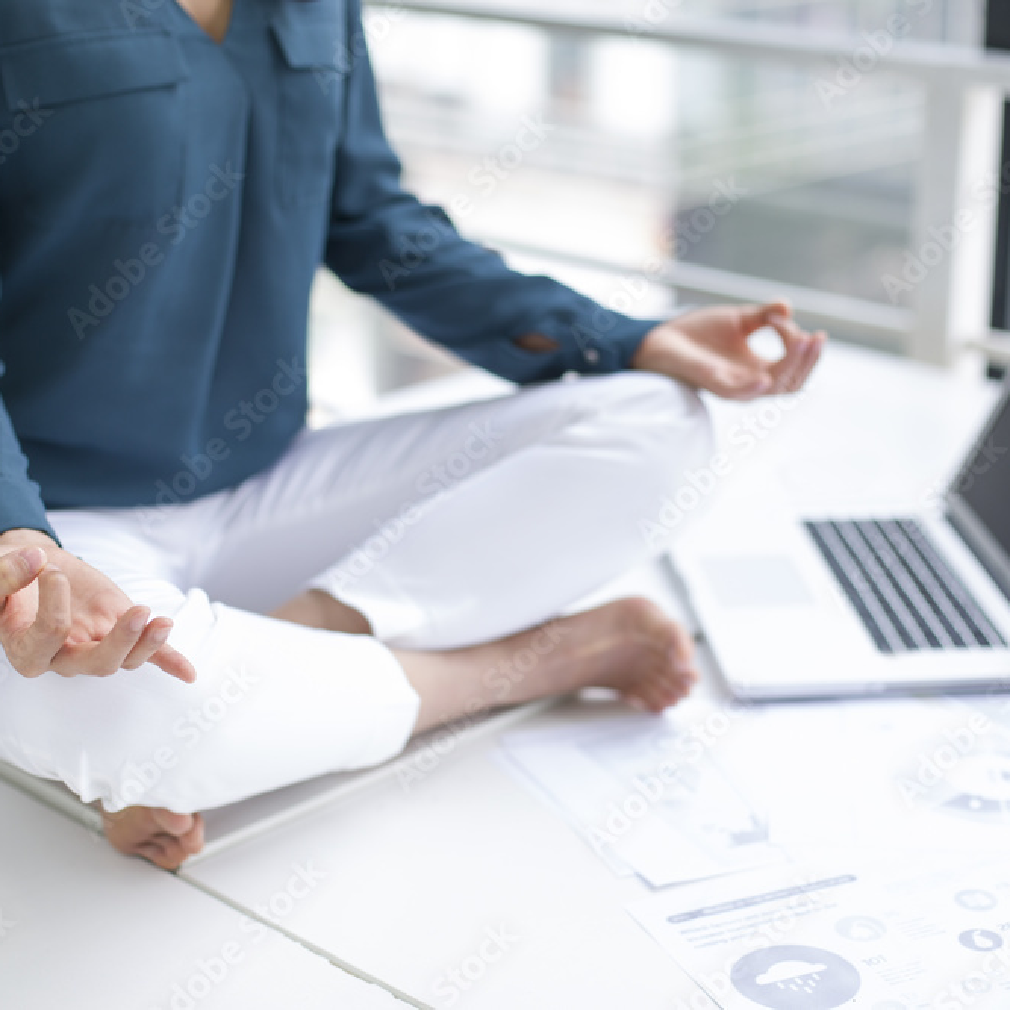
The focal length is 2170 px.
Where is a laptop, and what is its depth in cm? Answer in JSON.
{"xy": [985, 530], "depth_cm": 149.4}
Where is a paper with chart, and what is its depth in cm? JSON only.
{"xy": [965, 789], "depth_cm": 124.6}
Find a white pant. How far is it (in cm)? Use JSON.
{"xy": [282, 536], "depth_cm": 139.5}
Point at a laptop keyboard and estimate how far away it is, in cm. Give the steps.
Location: (903, 586)
Endpoints: (806, 523), (1004, 644)
Size in the image = sqrt((1004 - 806)**2 + (644 - 523)**2) = 232 px
True size ~ 15.4 cm
Depth = focal length * true size / size in the image = 2170 * 15.4 / 232 = 144.0 cm
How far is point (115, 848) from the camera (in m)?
1.231
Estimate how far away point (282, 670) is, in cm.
120.7
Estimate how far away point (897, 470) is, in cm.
164.9
